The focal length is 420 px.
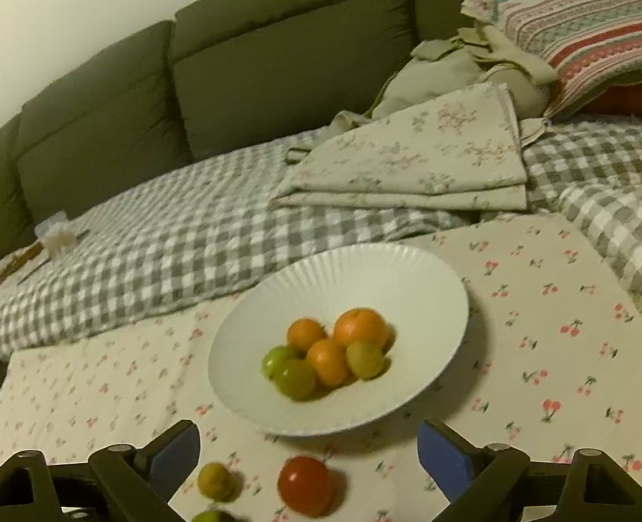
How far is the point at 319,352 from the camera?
30.1 cm

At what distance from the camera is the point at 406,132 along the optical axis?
0.57 metres

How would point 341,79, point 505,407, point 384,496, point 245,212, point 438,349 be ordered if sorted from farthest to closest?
1. point 341,79
2. point 245,212
3. point 438,349
4. point 505,407
5. point 384,496

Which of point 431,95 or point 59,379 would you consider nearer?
point 59,379

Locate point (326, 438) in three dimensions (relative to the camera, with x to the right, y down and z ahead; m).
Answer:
(0.004, 0.124, 0.277)

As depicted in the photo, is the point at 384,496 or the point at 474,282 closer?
the point at 384,496

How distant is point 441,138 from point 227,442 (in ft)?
1.47

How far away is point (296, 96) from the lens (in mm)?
863

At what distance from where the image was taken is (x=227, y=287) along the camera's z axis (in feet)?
1.55

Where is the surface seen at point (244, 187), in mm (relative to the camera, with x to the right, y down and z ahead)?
(-116, -115, 639)

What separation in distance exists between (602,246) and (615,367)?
0.413ft

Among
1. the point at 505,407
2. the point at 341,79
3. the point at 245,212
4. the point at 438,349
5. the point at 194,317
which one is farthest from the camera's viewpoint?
the point at 341,79

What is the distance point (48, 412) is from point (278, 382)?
337mm

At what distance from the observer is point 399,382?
10.68 inches

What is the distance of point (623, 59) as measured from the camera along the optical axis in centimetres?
39.1

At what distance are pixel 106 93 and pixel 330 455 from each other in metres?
1.08

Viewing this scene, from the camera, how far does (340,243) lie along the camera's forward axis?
1.480 ft

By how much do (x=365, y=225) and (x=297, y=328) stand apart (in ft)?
0.54

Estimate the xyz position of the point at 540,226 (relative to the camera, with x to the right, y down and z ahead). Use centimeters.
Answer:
(20.8, -3.9, 36.5)

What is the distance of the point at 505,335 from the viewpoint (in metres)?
0.29

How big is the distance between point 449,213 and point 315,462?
30.1cm

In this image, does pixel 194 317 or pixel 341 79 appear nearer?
pixel 194 317

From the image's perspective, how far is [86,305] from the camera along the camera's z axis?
523mm
